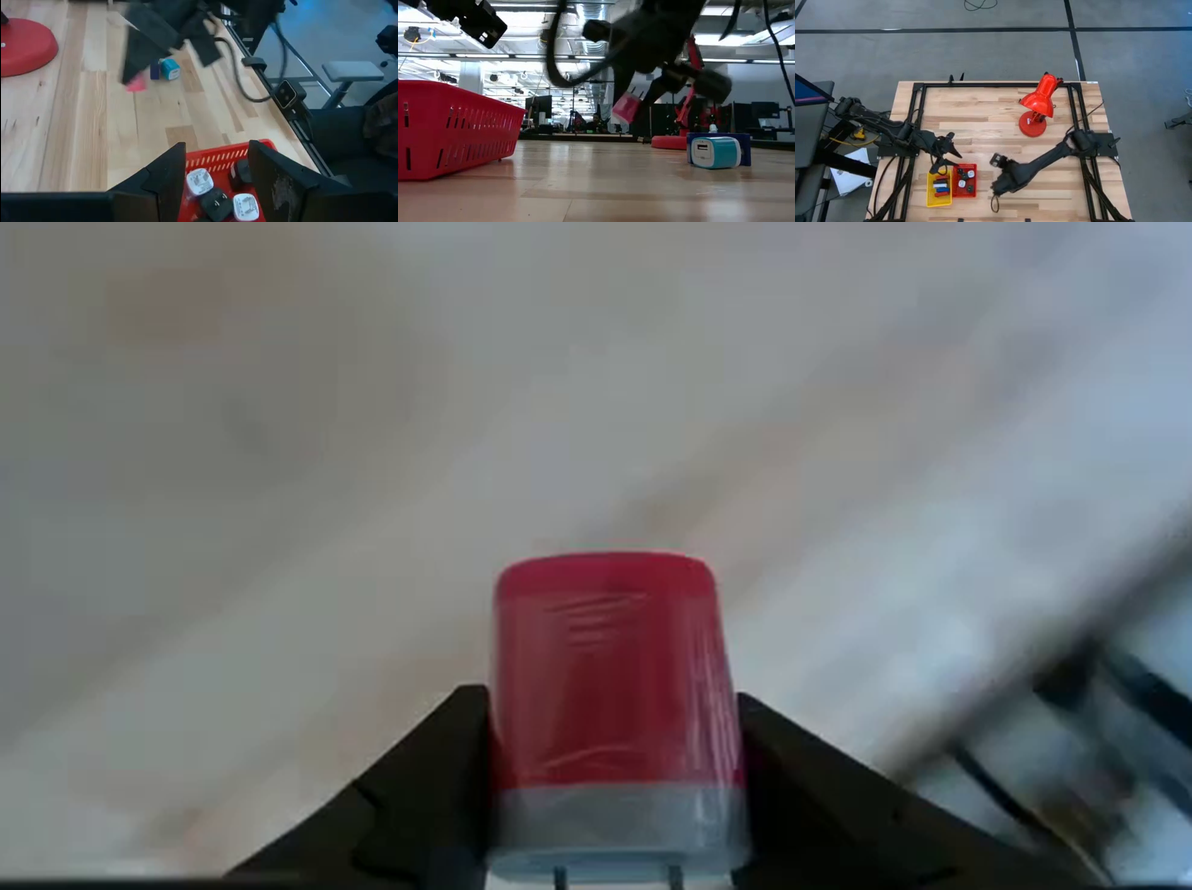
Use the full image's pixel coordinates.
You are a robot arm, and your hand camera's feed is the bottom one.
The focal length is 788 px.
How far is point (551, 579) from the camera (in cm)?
8.8
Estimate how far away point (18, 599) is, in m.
0.116
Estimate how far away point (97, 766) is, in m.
0.147
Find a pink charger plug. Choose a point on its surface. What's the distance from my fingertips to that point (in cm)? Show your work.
Where the fingertips would meet: pixel (609, 724), depth ≈ 10.9 cm
Pink charger plug: pixel (616, 695), depth ≈ 8.1 cm
Ahead = object depth - fingertip depth = 8.1 - 10.9 = -2.8 cm
Right of the fingertips ≈ -0.2 cm
Down from the fingertips ≈ -0.8 cm
Straight-line distance = √(ahead² + right² + down²) = √((-2.8)² + (-0.2)² + (-0.8)²) = 2.9 cm
